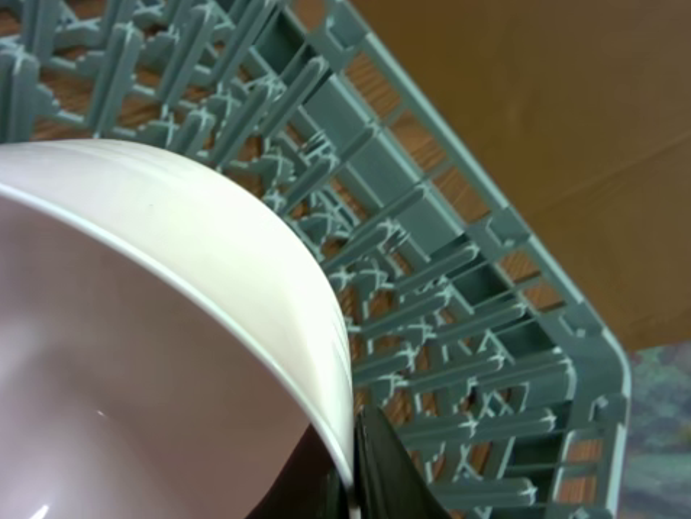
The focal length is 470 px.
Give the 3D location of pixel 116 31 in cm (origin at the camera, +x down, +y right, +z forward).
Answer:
(-10.8, -10.8, 22.0)

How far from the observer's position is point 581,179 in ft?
1.57

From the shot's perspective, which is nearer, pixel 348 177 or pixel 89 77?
pixel 89 77

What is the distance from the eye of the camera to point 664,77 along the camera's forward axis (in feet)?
1.30

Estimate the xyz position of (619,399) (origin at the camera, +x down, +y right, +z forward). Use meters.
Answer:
(0.103, 0.202, 0.342)

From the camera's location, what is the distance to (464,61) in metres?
0.47

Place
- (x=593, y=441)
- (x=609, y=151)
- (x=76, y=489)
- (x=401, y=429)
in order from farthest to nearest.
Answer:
(x=609, y=151) → (x=593, y=441) → (x=401, y=429) → (x=76, y=489)

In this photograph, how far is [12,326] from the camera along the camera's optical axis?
120mm

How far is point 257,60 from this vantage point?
1.218 ft

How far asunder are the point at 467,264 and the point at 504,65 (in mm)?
216

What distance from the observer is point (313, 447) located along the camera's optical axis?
74 mm

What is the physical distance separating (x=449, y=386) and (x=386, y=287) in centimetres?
8.9

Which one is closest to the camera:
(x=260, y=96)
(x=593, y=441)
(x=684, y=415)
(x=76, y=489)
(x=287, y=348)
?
(x=287, y=348)

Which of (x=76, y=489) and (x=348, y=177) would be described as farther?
(x=348, y=177)

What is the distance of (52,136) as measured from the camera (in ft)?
0.87

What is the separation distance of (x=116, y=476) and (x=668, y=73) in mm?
484

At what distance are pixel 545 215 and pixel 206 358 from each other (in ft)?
1.55

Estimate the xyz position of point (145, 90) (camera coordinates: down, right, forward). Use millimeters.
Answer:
(-109, -129, 303)

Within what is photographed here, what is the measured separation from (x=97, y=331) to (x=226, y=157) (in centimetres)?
19.5

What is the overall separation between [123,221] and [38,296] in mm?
73

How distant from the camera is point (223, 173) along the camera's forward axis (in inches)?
12.65

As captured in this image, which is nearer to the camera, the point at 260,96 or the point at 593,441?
the point at 260,96

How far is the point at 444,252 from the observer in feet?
1.27
